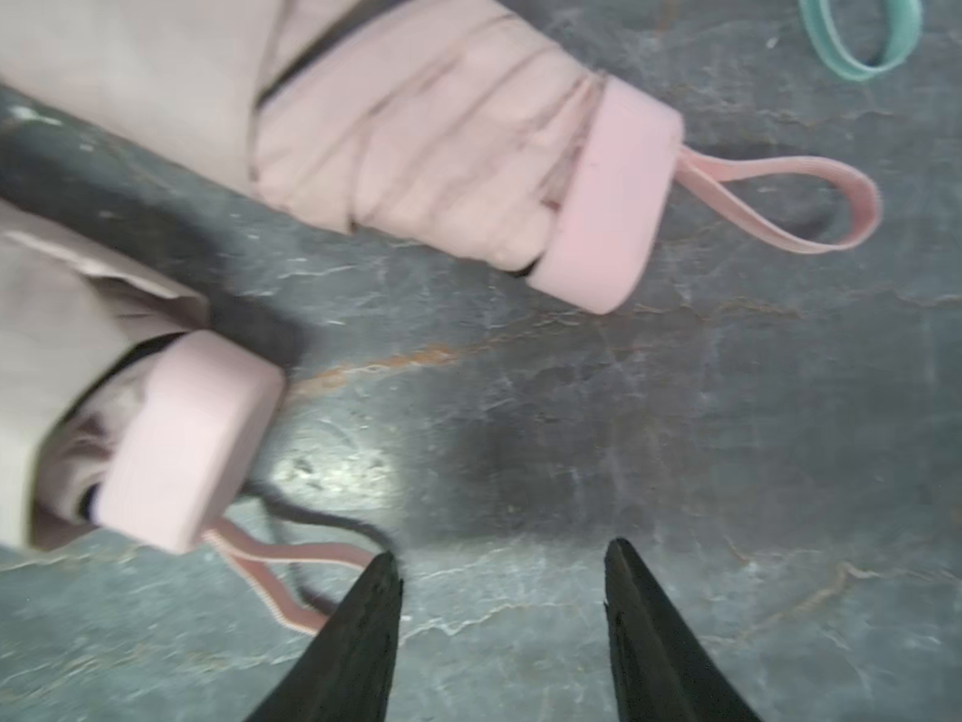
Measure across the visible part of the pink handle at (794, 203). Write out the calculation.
Actual span ≈ 5.5 cm
Edges: (698, 197), (881, 210)
Span in the image = √((881 - 698)² + (210 - 197)²) = 183 px
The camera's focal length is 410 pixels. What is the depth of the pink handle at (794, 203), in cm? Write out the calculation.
Depth = focal length × actual span / span in the image = 410 × 5.5 / 183 = 12.3 cm
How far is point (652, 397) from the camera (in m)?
0.13
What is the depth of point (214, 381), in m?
0.10
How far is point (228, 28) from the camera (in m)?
0.08
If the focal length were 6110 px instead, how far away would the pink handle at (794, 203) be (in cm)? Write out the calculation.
Depth = focal length × actual span / span in the image = 6110 × 5.5 / 183 = 183.6 cm
